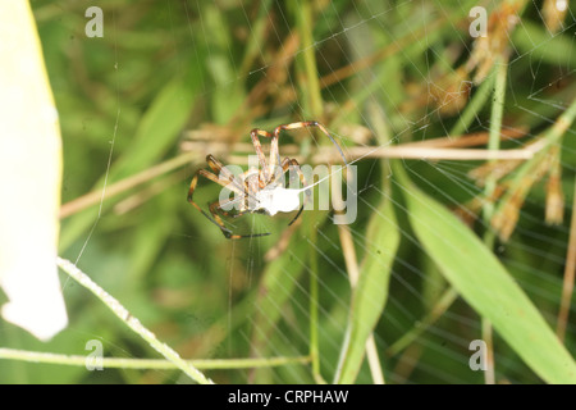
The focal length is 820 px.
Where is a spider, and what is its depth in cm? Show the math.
Position in the image: (257, 182)
Edge pixels: (206, 217), (329, 133)
Span in the image = √((329 - 206)² + (217 - 133)²) = 149 px
Physical span ≈ 3.1 cm
Depth = focal length · physical span / span in the image = 820 · 3.1 / 149 = 17.1 cm
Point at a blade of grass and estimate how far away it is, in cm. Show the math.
Position in the image: (369, 290)
Edge pixels: (346, 383), (387, 195)
Span in the image = √((387 - 346)² + (383 - 195)²) = 192 px
Physical span ≈ 3.7 cm
Depth = focal length · physical span / span in the image = 820 · 3.7 / 192 = 15.8 cm
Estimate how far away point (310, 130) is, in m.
0.167
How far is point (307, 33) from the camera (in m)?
0.169
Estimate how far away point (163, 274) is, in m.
0.193
